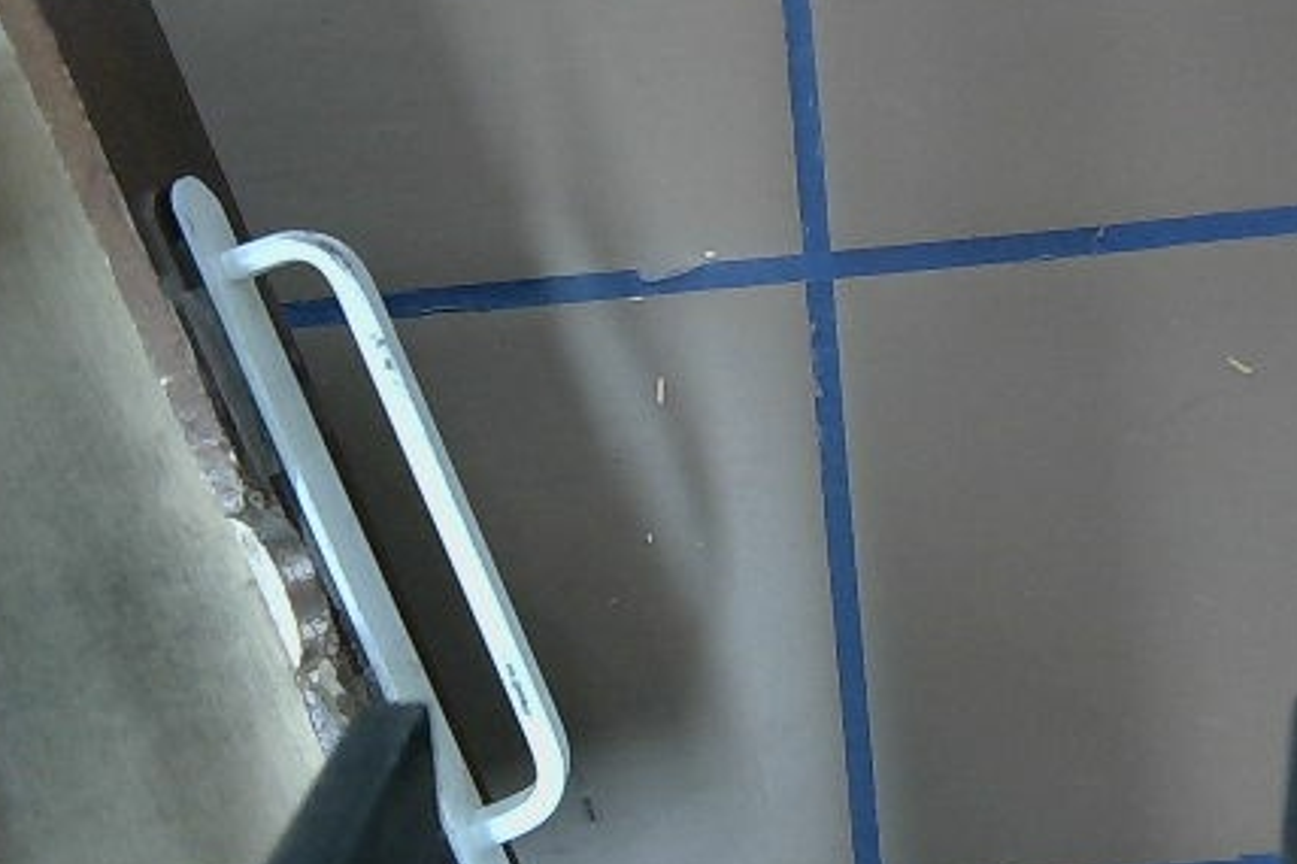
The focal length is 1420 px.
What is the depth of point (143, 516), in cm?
43.6
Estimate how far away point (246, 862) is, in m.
0.448
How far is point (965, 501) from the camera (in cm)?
50.6
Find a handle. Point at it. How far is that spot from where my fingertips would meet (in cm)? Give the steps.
Where the fingertips would meet: at (859, 736), depth ≈ 15.9 cm
Handle: at (231, 262), depth ≈ 34.7 cm
Ahead = object depth - fingertip depth = 34.7 - 15.9 = 18.8 cm
Right of the fingertips ≈ -14.0 cm
Down from the fingertips ≈ -7.0 cm
Total distance = √(ahead² + right² + down²) = √(18.8² + (-14.0)² + (-7.0)²) = 24.5 cm
